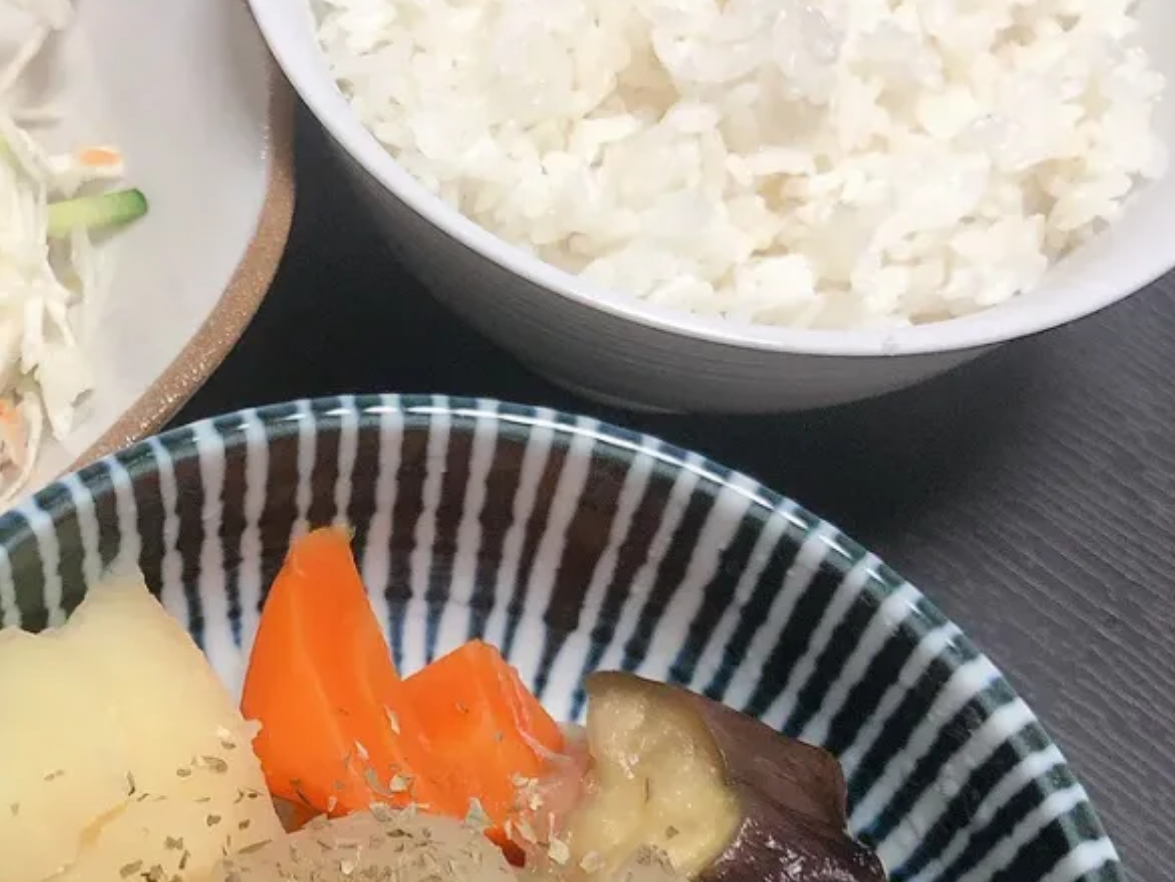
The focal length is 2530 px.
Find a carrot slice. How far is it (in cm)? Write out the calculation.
Position in the image: (328, 688)
Opposite edges: (302, 535), (348, 812)
Size in pixels = sqrt((348 - 302)**2 + (812 - 535)**2) = 281 px
Real size ~ 3.1 cm
Depth = focal length * real size / size in pixels = 2530 * 3.1 / 281 = 27.9 cm
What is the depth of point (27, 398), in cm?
34.5
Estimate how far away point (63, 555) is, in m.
0.28
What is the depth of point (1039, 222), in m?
0.32
